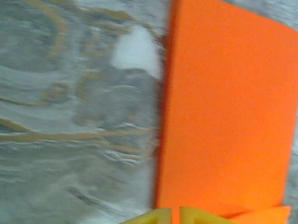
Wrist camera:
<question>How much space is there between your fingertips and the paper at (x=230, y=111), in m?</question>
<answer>~0.062 metres.</answer>
